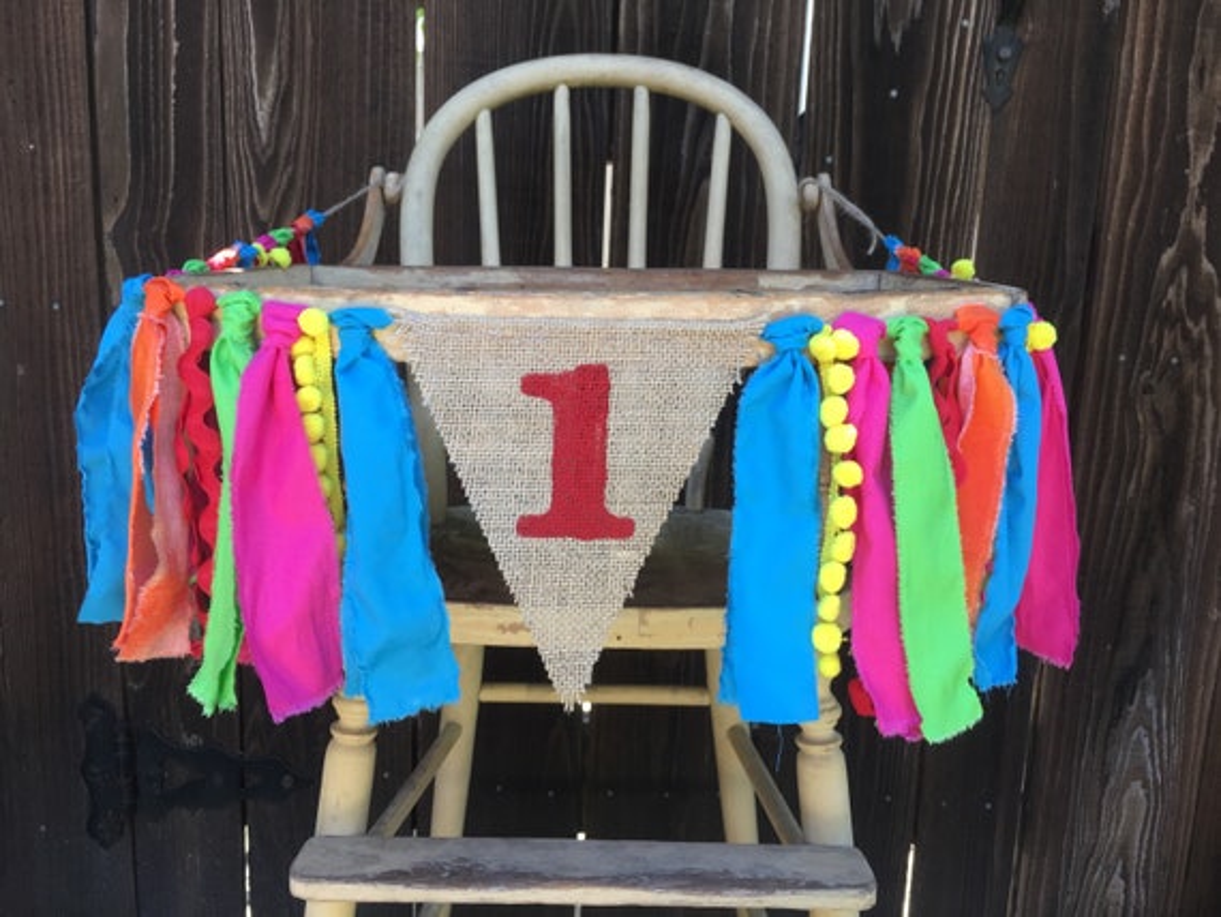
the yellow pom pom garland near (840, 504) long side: 0.19 metres.
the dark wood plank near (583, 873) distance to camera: 0.95 metres.
